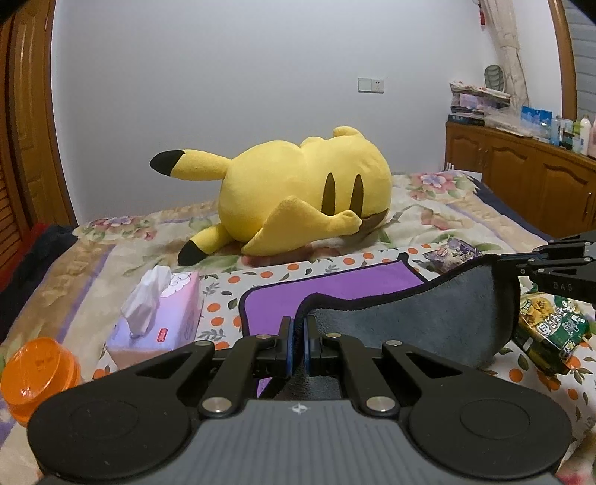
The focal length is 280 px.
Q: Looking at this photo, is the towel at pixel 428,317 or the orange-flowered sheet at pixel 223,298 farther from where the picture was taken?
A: The orange-flowered sheet.
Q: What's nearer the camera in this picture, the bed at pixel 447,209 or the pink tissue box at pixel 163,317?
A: The pink tissue box.
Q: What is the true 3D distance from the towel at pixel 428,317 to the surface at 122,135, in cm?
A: 170.3 centimeters.
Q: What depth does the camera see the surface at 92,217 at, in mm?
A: 1408 millimeters.
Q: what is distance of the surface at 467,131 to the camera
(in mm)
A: 1392 millimeters.
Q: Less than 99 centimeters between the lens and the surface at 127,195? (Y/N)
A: N.
